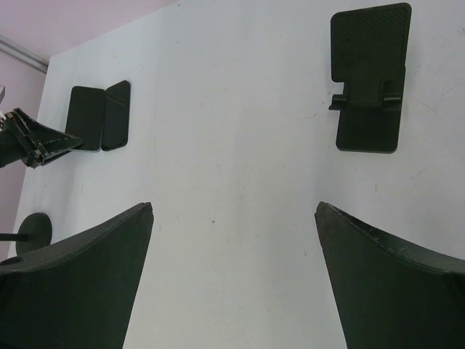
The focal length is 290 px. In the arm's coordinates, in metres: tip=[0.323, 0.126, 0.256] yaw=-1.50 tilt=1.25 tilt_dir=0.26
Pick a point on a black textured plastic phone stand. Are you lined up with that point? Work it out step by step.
Black textured plastic phone stand: at (369, 77)
Where the gripper would land if it went straight down: (329, 241)
Gap right in the picture ≈ 0.074 m
Gap up in the picture ≈ 0.151 m
Picture right, in the arm's axes = (cos(yaw), sin(yaw)) = (cos(-1.50), sin(-1.50)) = (0.071, -0.997)
Picture up, in the arm's axes = (-sin(yaw), cos(yaw)) = (0.997, 0.071)
Move = gap right * picture right + gap up * picture up = 0.074 * (0.071, -0.997) + 0.151 * (0.997, 0.071) = (0.156, -0.063) m
Goal = tip + move = (0.323, 0.126) + (0.156, -0.063) = (0.479, 0.063) m
Distance to move = sqrt(0.156^2 + (-0.063)^2) = 0.168 m
Lined up (within 0.02 m)? 0.168 >= 0.02, so no
